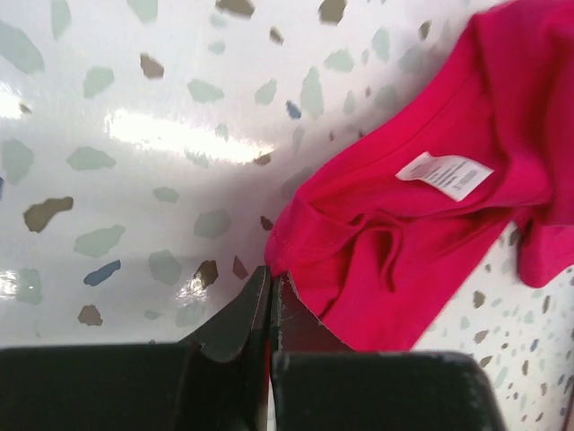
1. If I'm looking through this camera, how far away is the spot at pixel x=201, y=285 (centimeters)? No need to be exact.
18 centimeters
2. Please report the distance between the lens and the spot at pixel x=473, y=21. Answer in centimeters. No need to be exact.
20 centimeters
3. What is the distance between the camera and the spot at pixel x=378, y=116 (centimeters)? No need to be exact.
22 centimeters
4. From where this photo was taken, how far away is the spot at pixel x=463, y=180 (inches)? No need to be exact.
8 inches
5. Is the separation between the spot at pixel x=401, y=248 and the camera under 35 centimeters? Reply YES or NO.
YES
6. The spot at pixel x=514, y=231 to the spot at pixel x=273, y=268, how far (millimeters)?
271 millimeters
